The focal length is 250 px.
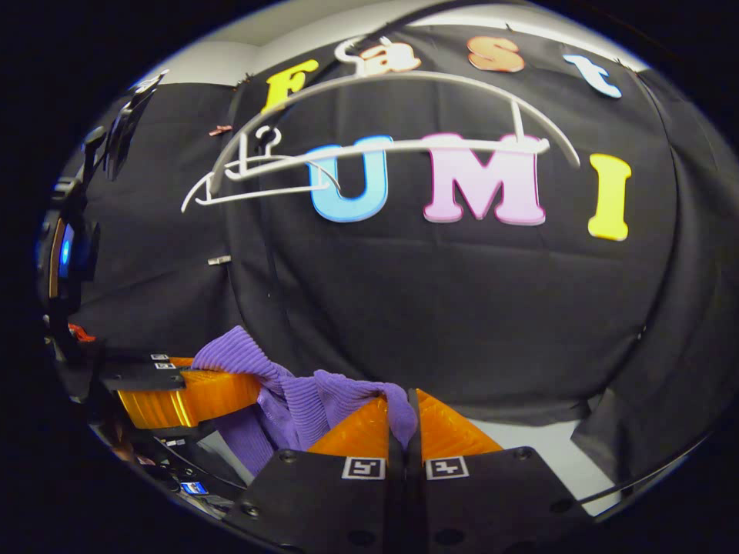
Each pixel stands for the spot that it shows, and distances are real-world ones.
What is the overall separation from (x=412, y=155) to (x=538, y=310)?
689 mm

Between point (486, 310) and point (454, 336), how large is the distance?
167mm

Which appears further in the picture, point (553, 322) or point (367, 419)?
point (553, 322)

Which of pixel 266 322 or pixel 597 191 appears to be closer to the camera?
pixel 597 191

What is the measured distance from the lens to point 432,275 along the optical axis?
759 millimetres

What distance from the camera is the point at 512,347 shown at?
74.3cm

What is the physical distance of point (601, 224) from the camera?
470 mm

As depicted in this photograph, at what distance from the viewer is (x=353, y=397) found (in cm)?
13.3

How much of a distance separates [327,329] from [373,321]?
0.698 ft

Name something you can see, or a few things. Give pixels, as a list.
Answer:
- white hanger [402, 115]

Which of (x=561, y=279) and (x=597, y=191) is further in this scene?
(x=561, y=279)

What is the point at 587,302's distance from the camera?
0.576 m

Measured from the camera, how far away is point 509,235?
2.020 feet

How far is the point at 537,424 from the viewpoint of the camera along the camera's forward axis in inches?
31.32

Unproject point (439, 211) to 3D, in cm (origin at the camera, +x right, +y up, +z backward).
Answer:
(19.4, 21.3, -65.9)

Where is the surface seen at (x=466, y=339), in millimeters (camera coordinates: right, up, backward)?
(341, -256, -802)

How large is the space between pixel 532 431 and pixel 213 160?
202.6 centimetres

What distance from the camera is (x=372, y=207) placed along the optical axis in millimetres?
735
